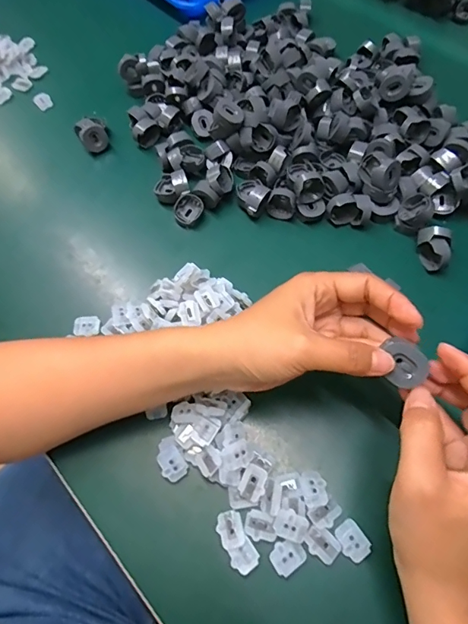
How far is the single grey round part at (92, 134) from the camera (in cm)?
45.8
